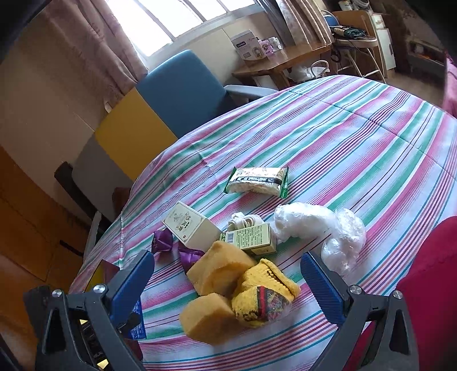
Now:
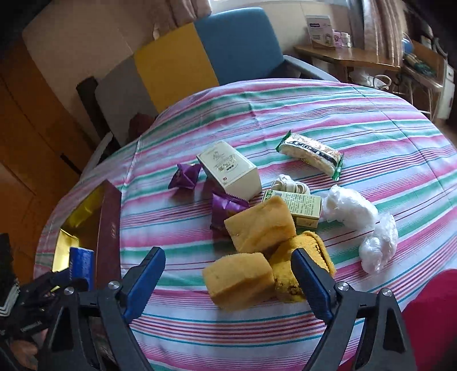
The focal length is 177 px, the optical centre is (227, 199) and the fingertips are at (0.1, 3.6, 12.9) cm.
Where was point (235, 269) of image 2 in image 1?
[197, 310]
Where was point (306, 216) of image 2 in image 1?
[257, 246]
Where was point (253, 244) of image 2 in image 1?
[211, 286]
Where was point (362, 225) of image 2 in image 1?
[318, 232]
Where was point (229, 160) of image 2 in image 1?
[185, 218]
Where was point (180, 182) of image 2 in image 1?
[158, 247]
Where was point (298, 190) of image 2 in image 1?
[247, 224]
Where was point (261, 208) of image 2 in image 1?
[207, 255]
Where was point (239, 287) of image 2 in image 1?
[204, 323]
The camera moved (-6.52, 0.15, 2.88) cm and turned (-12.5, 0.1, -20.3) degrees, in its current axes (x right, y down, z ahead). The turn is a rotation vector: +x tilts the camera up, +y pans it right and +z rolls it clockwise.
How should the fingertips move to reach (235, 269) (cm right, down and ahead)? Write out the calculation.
In image 1: (197, 310)
Lens distortion: too large to triangulate
Estimated depth ≈ 13.3 cm
Right of the camera ≈ 0.7 cm
Down from the camera ≈ 5.5 cm
Offset = (right, down, depth) - fingertips = (0.7, 5.5, 13.3) - (0.1, 3.6, 12.9) = (0.6, 1.9, 0.4) cm
If I closed now, would that point be between the fingertips? no
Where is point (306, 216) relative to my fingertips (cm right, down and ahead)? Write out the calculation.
In image 1: (257, 246)
Lens distortion: too large to triangulate
Estimated depth ≈ 17.9 cm
Right of the camera ≈ 8.7 cm
Down from the camera ≈ 1.8 cm
Offset = (right, down, depth) - fingertips = (8.7, 1.8, 17.9) - (0.1, 3.6, 12.9) = (8.6, -1.8, 5.0) cm
If I closed now, would that point be between the fingertips? no
